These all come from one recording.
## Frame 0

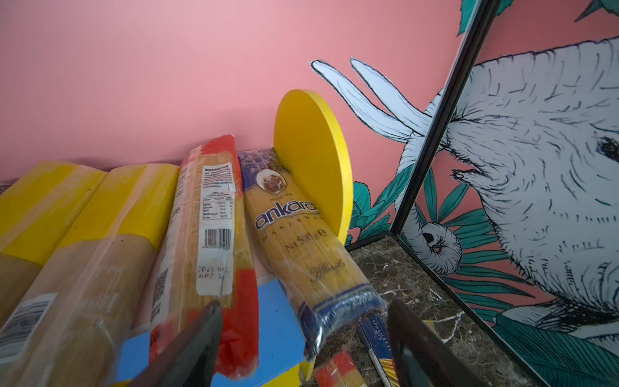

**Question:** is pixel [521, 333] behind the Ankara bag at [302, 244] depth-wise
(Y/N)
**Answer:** Y

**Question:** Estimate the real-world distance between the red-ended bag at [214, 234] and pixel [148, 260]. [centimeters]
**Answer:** approx. 6.5 centimeters

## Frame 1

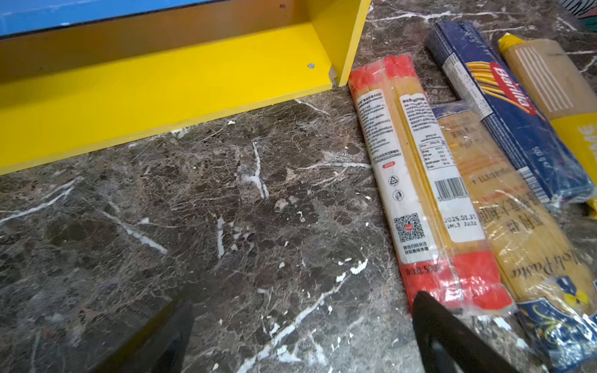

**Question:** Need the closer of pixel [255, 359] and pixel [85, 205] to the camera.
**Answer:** pixel [255, 359]

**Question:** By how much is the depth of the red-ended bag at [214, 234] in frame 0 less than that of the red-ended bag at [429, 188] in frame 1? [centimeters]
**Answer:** 3.3 centimeters

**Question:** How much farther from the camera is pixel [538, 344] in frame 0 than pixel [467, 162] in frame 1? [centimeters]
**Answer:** 29.7 centimeters

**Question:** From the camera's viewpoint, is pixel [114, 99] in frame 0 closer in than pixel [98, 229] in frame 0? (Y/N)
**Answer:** N

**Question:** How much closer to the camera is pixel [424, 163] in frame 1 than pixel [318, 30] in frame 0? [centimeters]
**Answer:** 16.7 centimeters

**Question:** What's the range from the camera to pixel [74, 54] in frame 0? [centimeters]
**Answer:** approx. 28.7 centimeters

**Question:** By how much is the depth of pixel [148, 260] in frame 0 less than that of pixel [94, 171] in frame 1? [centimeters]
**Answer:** 6.5 centimeters

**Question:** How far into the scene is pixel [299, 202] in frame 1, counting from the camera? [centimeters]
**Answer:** approx. 25.9 centimeters

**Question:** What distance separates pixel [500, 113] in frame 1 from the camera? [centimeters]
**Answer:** approx. 26.5 centimeters

